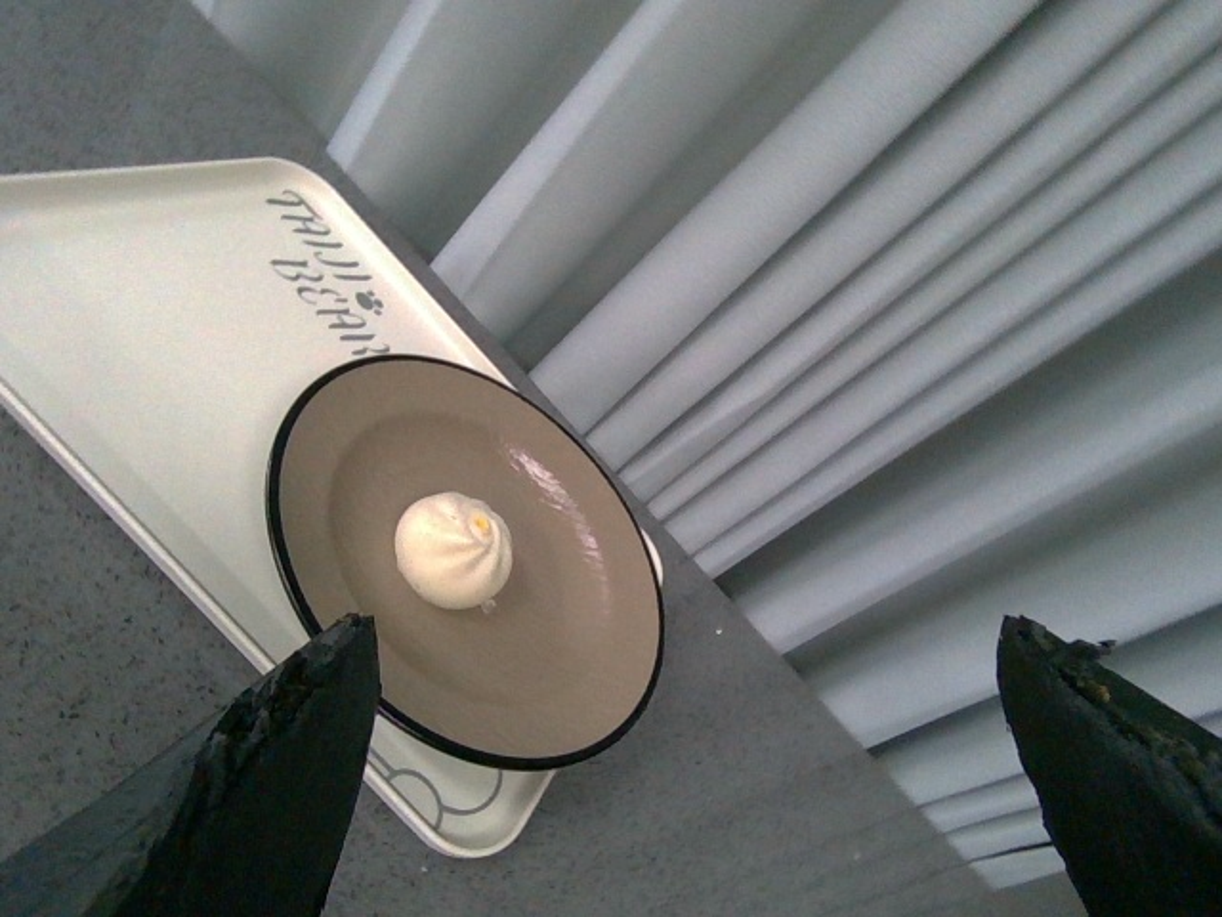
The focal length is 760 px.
Prompt: I'd like to know the width of the bun. I need it in mm.
Response: 51 millimetres

Prompt: Taking depth into account, what's the distance between the tray at (x=153, y=306) and the plate at (x=554, y=640) (mm)?
Response: 254 millimetres

